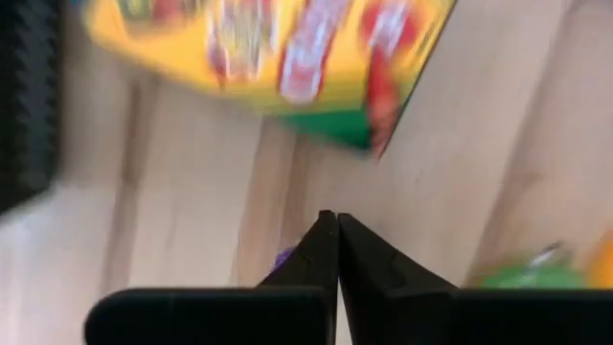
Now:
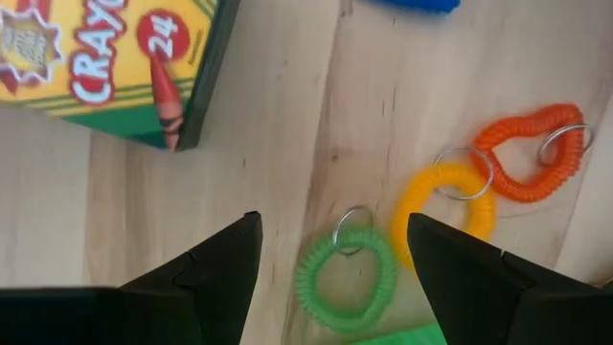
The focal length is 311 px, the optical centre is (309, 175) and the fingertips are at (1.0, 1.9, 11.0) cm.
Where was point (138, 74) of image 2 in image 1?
[353, 67]
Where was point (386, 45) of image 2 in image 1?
out of view
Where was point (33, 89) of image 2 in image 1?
[240, 80]
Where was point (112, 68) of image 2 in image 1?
[326, 60]
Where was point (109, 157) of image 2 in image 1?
[277, 150]
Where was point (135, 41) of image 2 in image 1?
[357, 30]
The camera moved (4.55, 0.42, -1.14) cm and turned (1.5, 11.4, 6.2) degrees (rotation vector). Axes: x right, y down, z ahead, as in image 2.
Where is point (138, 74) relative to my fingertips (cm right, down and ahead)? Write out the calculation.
Same point in image 1: (353, 67)
Lens distortion: small
With the camera's turn undone = (353, 67) rotated by (-1.5, -11.4, -6.2) degrees = (279, 76)
Parallax in x = 279 - 138 = 141 px
Pixels from centre = 279 - 309 = -30 px
Depth = (focal length × move right - pixels from centre × move ahead) / parallax = (311 × 4.55 - (-30) × (-1.14)) / 141 = (1415.05 - 34.2) / 141 = 1380.85 / 141 = 9.8 cm
Right of the camera = (x - centre x) × depth / focal length = (138 - 309) × 9.8 / 311 = -5.4 cm
Down from the camera = (y - centre y) × depth / focal length = (74 - 175) × 9.8 / 311 = -3.2 cm
From the fingertips = (right, down, depth) - fingertips = (-5.4, -3.2, 9.8) - (1.0, 1.9, 11.0) = (-6.4, -5.1, -1.2) cm
Between the fingers? no
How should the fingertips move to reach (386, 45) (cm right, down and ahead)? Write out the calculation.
Same point in image 1: out of view, so can't triangulate
Depth by eye ≈ 13.1 cm
Right of the camera = (x - centre x) × depth / focal length = (386 - 309) × 13.1 / 311 = 3.2 cm
Down from the camera = (y - centre y) × depth / focal length = (45 - 175) × 13.1 / 311 = -5.5 cm
From the fingertips = (right, down, depth) - fingertips = (3.2, -5.5, 13.1) - (1.0, 1.9, 11.0) = (2.2, -7.4, 2.1) cm
Between the fingers? no
